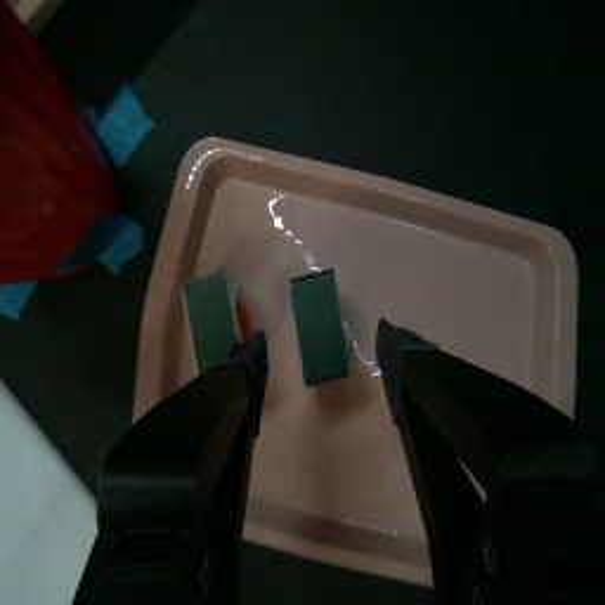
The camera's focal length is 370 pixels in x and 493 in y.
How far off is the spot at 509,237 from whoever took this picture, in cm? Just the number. 23.0
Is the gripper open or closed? The gripper is open.
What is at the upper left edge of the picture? It is a red, rounded object that looks like a container, with pieces of blue tape beside it.
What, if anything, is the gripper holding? The gripper does not appear to be holding anything.
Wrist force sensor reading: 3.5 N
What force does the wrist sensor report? 3.5 N
